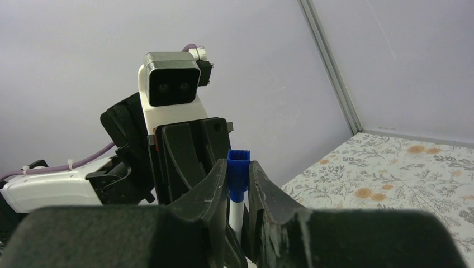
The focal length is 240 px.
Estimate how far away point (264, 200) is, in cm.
8.4
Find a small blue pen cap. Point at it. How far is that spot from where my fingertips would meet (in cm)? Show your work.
Where the fingertips would meet: pixel (238, 166), depth: about 14.9 cm
Small blue pen cap: pixel (237, 156), depth: about 14.3 cm
Ahead = object depth - fingertip depth = 14.3 - 14.9 = -0.6 cm
Right of the fingertips: about 0.0 cm
Down from the fingertips: about -0.7 cm
Straight-line distance = sqrt(ahead^2 + right^2 + down^2) = sqrt((-0.6)^2 + 0.0^2 + (-0.7)^2) = 0.9 cm
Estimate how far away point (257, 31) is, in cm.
76.4
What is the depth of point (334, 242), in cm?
3.1
